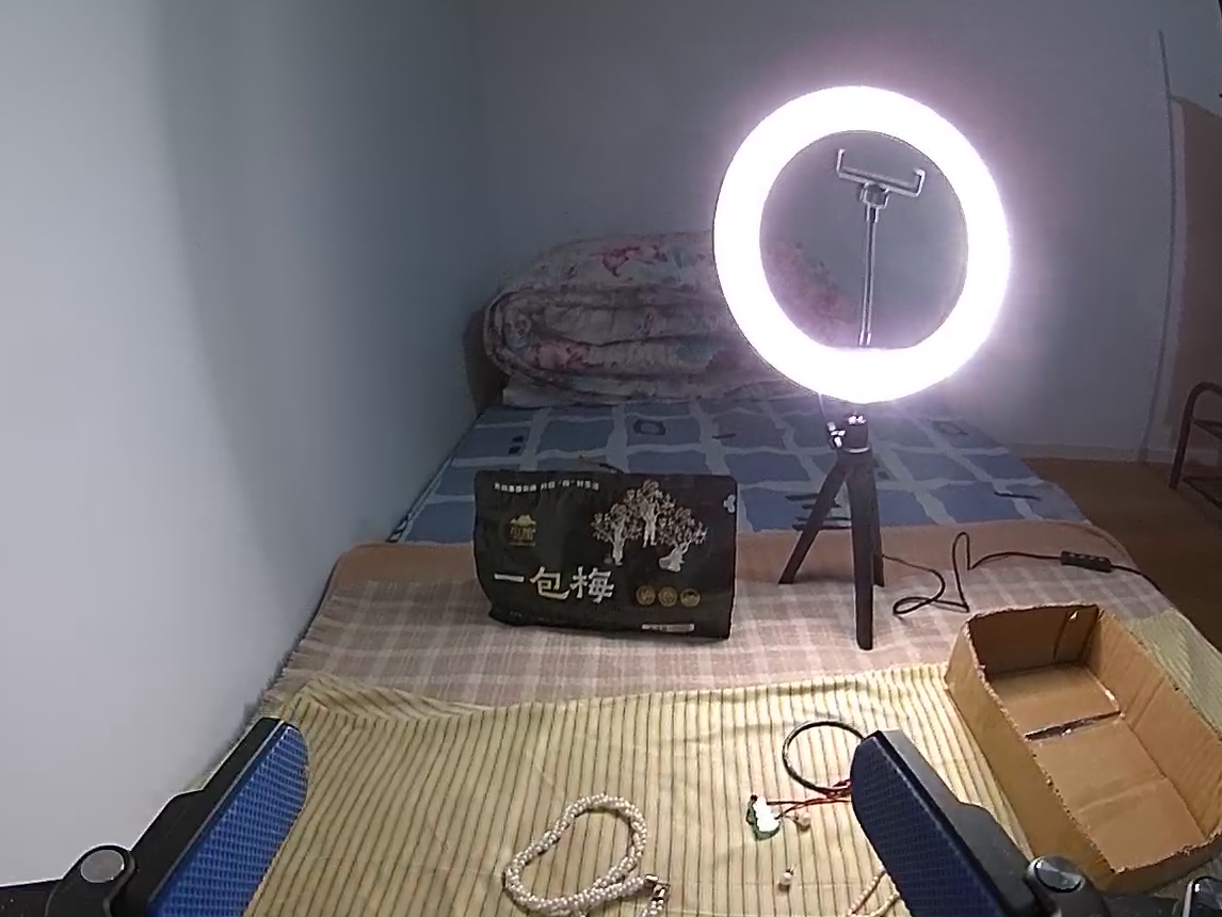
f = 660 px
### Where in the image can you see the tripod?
x=863, y=518

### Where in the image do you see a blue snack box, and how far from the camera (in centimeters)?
not in view

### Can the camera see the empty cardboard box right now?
yes

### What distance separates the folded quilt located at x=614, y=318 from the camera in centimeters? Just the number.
122.7

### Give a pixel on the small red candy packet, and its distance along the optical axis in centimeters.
no small red candy packet in this image

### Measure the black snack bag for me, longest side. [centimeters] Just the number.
23.8

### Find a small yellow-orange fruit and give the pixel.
not visible

